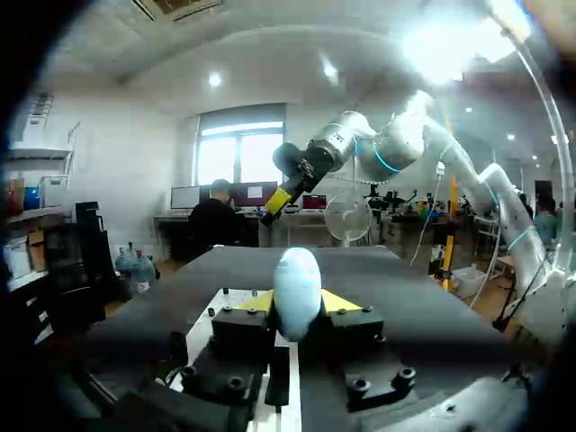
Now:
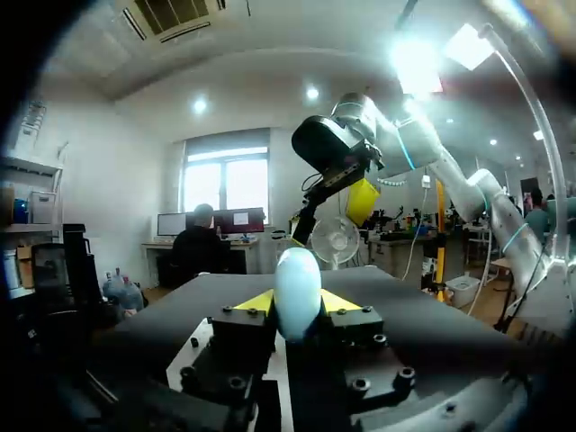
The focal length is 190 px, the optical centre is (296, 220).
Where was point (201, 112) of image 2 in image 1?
[215, 89]
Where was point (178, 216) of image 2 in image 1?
[192, 189]
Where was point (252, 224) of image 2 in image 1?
[266, 197]
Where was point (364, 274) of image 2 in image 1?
[374, 256]
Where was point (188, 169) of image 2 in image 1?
[202, 143]
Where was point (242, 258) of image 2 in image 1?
[256, 229]
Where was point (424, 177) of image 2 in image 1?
[439, 164]
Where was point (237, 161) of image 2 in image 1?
[252, 135]
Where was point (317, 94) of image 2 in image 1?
[334, 71]
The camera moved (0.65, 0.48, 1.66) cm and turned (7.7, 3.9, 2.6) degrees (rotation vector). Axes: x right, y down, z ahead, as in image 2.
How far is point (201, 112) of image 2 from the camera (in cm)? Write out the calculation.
Same point in image 1: (215, 89)
Lens distortion: too large to triangulate
Estimated depth: about 212.2 cm
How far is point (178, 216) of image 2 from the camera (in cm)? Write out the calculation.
Same point in image 1: (192, 189)
Lens distortion: too large to triangulate
Estimated depth: about 240.7 cm
